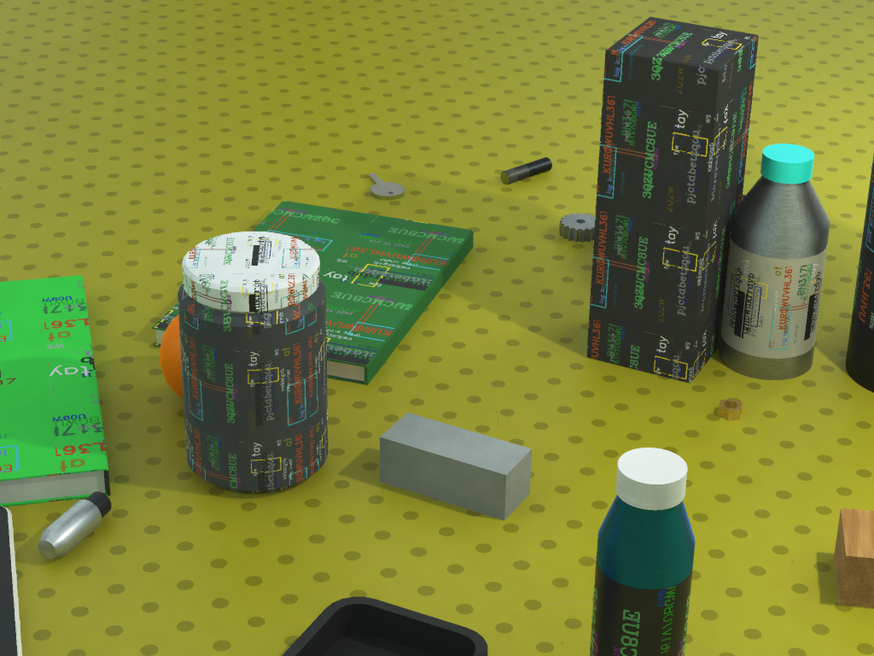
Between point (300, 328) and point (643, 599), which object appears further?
point (300, 328)

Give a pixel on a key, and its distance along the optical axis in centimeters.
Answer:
(385, 189), 135.5 centimeters

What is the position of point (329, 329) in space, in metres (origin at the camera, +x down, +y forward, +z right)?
(0.001, 1.138, -0.067)

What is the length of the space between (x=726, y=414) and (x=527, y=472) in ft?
0.48

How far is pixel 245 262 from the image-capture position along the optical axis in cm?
96.2

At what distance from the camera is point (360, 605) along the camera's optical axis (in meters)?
0.88

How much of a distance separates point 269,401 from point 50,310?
0.24 m

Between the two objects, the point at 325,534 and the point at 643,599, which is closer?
the point at 643,599

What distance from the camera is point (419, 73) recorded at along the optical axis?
1588mm

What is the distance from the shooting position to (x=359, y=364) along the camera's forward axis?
1099mm

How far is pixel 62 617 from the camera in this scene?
896 mm

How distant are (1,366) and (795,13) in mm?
953

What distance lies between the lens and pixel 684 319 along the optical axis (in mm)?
1095

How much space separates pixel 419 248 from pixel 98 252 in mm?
220

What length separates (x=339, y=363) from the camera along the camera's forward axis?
110.5 centimetres

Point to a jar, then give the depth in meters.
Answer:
(253, 361), 0.951 meters

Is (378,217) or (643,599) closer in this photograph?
(643,599)

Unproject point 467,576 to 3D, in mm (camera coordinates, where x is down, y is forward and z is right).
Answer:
(126, 931, 15)

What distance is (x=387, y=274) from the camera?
1.21 metres
